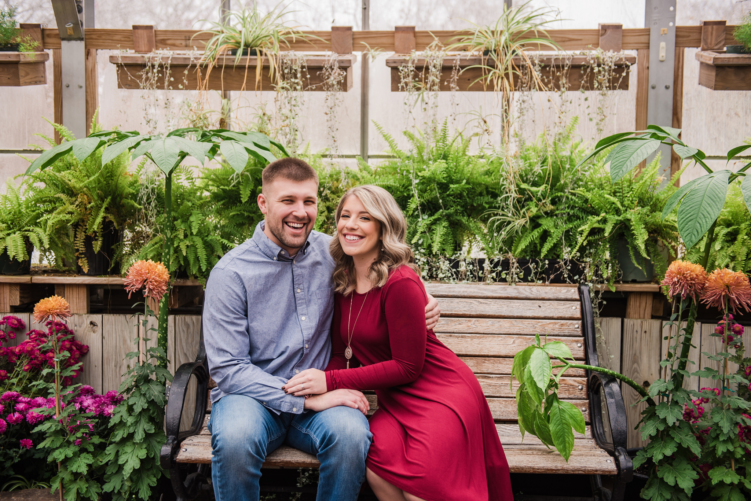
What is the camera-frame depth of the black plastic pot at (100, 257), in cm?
316.8
